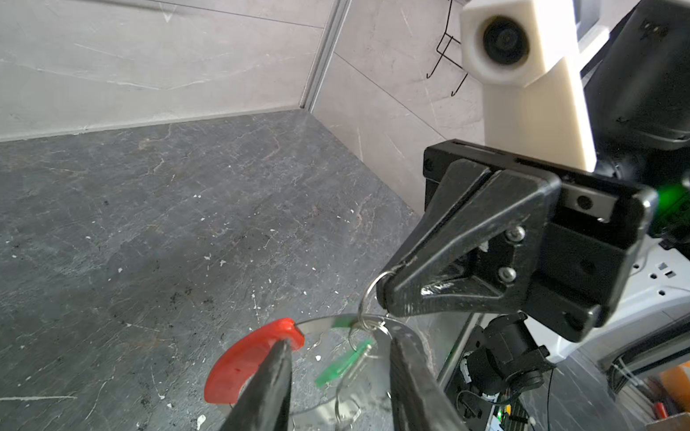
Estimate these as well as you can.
How far is the spot at 648,61 located from the spot at 207,230? Measure in inches. Number only. -> 21.3
Length of the straight line joining the spot at 476,24 and the spot at 582,280? Measure in inches. Number only. -> 4.6
Depth estimate for the spot at 582,280, please. Measure in inches. Number only. -> 5.5
In three-dimensional space, how far apart are the spot at 90,240 and the spot at 216,338? Measure in inches. Number only. -> 8.8
Distance of the spot at 648,61 from the lens? Measure in inches. Number only. -> 5.6
Out of the spot at 90,240 and the spot at 476,24, which one is the farther away? -> spot at 90,240
camera to the spot at 207,230 distance pls
Measure in inches. Number only. -> 20.1
